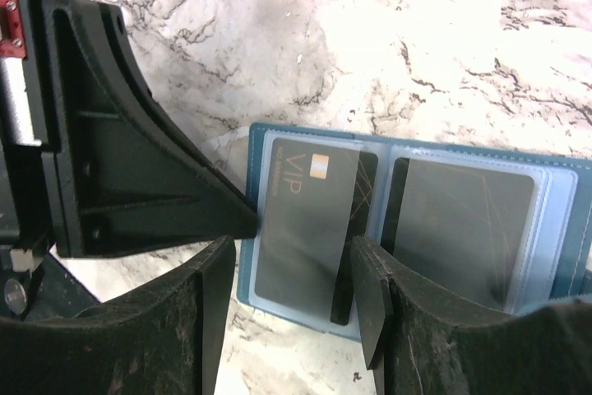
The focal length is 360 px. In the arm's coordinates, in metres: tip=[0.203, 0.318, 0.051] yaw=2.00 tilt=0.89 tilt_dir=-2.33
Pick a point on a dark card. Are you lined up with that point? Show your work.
Dark card: pixel (459, 206)
Going straight down, the gripper lands at: (318, 234)
Gap right in the image ≈ 0.063 m
Gap up in the image ≈ 0.015 m
Image right, in the arm's axes = (cos(yaw), sin(yaw)) = (cos(2.00), sin(2.00)) = (-0.416, 0.909)
Image up, in the arm's axes = (-sin(yaw), cos(yaw)) = (-0.909, -0.416)
Move = gap right · image right + gap up · image up = 0.063 · (-0.416, 0.909) + 0.015 · (-0.909, -0.416) = (-0.040, 0.051) m
Target = tip + move = (0.203, 0.318) + (-0.040, 0.051) = (0.163, 0.369) m
Length of the move = √((-0.040)² + 0.051²) = 0.065 m
Lined up (within 0.02 m)? 0.065 ≥ 0.02, so no
